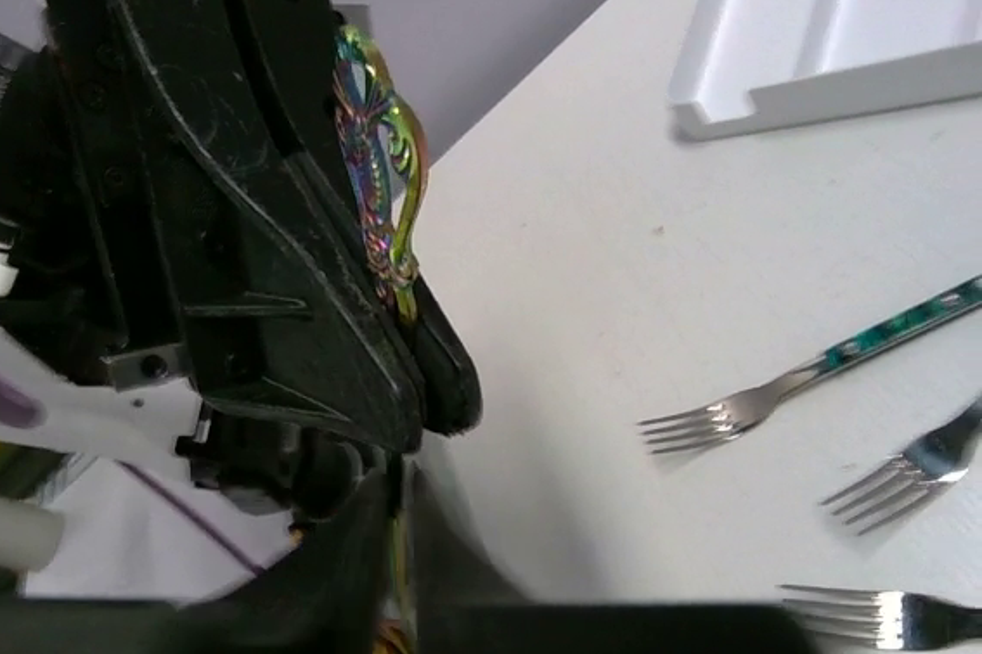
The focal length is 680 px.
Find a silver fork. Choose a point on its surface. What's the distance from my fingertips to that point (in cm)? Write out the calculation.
Where the fingertips would meet: pixel (399, 483), depth ≈ 14.9 cm
Silver fork: pixel (934, 462), depth ≈ 30.4 cm
Ahead = object depth - fingertip depth = 30.4 - 14.9 = 15.5 cm
Right of the fingertips ≈ 23.6 cm
Down from the fingertips ≈ 0.8 cm
Distance = √(ahead² + right² + down²) = √(15.5² + 23.6² + 0.8²) = 28.2 cm
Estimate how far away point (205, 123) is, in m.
0.140
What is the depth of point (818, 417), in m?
0.344
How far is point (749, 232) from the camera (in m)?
0.409
